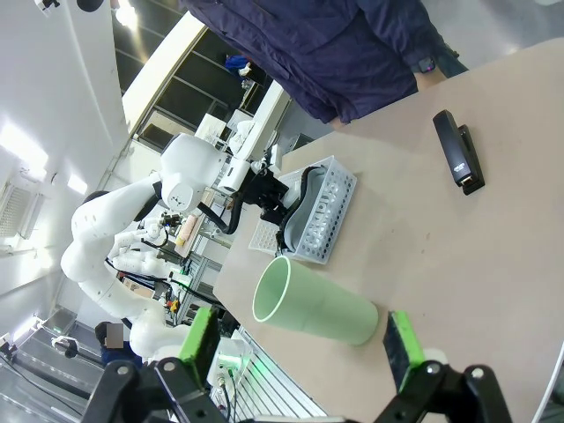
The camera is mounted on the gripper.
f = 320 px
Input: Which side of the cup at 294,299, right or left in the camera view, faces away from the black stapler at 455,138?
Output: left
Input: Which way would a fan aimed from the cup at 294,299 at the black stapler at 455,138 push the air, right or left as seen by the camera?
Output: right
